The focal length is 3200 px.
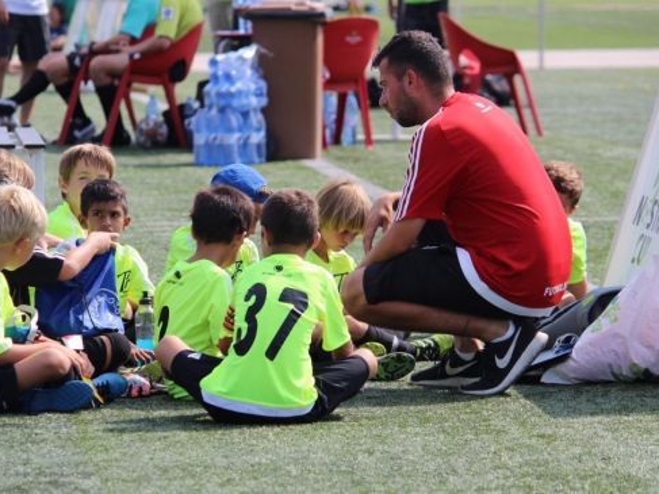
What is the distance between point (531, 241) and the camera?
36.7ft

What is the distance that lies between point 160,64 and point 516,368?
14590 millimetres

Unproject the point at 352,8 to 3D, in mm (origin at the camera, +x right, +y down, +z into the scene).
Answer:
(288, -2983, 40098)

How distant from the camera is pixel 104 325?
38.8 ft

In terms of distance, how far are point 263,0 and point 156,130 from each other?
5.67ft

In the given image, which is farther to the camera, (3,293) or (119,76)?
(119,76)

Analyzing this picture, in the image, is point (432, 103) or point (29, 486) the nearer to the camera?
point (29, 486)

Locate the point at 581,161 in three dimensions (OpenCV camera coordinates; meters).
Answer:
(1.98, -0.67, 25.14)

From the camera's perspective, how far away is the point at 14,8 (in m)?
28.1

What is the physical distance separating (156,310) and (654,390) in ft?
5.87

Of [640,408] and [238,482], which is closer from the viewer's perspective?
[238,482]

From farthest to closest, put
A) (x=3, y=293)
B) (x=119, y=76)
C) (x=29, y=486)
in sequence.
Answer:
(x=119, y=76), (x=3, y=293), (x=29, y=486)

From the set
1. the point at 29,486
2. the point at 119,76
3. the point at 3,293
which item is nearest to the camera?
the point at 29,486

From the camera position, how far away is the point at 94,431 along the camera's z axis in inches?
398

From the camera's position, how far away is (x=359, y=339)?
12.5 m

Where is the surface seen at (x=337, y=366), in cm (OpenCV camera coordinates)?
(3, 39, 1060)

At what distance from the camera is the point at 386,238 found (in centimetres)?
1126

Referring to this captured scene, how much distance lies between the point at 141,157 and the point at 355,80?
2183 mm

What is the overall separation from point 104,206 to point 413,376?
135cm

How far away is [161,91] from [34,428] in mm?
26709

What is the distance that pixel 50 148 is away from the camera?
1031 inches

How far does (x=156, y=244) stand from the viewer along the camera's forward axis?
17571 mm

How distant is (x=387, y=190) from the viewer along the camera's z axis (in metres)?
21.9
